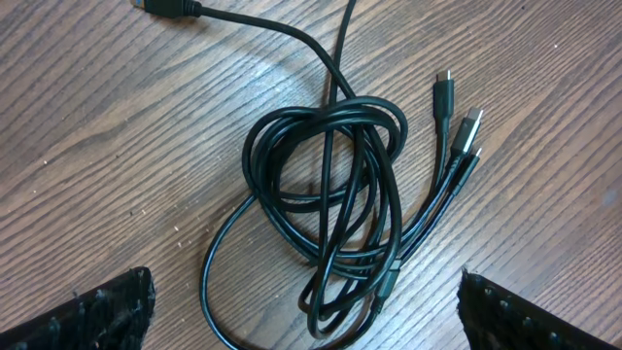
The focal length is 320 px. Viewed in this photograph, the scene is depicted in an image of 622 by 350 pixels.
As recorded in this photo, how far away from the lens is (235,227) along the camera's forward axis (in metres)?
0.208

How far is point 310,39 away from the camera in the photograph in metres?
0.164

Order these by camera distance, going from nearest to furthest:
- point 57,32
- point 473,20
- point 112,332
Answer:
1. point 112,332
2. point 57,32
3. point 473,20

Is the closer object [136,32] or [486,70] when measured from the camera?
[136,32]

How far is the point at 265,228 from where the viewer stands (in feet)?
0.690

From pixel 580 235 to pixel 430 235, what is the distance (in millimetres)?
119

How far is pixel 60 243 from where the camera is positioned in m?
0.198

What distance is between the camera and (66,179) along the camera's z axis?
0.195 meters

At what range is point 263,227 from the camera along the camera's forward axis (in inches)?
8.27

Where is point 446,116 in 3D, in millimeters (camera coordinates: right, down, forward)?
(88, -39, 206)

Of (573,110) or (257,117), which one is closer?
(257,117)

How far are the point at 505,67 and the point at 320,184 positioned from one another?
0.501 ft

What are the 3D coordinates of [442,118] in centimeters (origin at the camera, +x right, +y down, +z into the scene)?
(8.6, -3.8, 20.8)

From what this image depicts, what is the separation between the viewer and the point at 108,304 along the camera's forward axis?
0.242 feet

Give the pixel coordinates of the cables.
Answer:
(330, 205)

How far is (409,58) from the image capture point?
210mm

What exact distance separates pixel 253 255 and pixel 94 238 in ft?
0.331

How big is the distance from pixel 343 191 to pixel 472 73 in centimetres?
12.1
